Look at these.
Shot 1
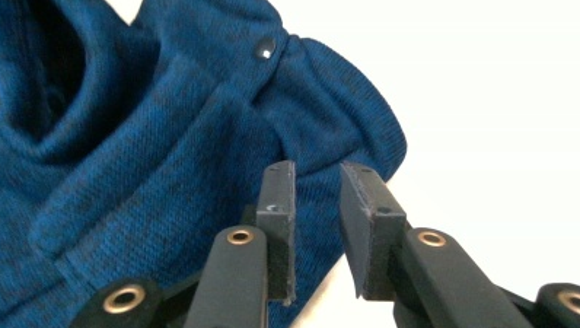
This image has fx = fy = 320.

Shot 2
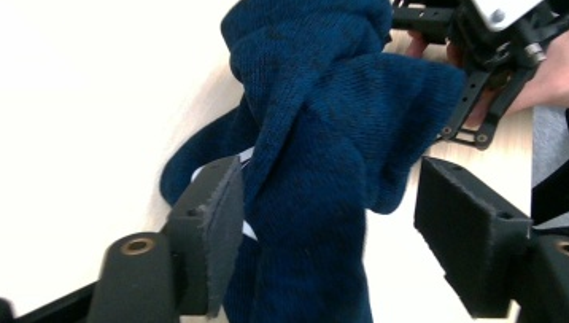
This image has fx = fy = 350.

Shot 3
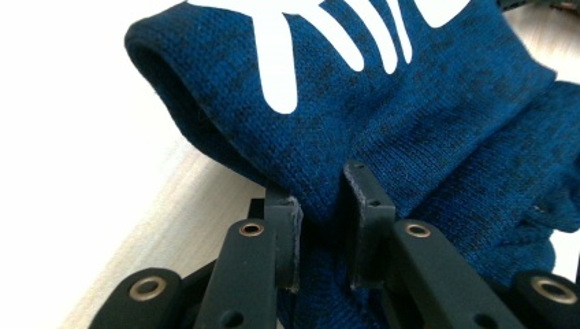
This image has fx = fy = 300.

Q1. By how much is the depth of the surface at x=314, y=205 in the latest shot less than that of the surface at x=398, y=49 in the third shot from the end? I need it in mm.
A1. 113 millimetres.

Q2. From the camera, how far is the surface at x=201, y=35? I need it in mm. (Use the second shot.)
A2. 277 millimetres.

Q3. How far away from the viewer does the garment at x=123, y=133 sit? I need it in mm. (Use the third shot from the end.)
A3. 136 millimetres.

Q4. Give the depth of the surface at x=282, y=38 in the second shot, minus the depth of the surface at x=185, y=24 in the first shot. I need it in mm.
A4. -44 millimetres.

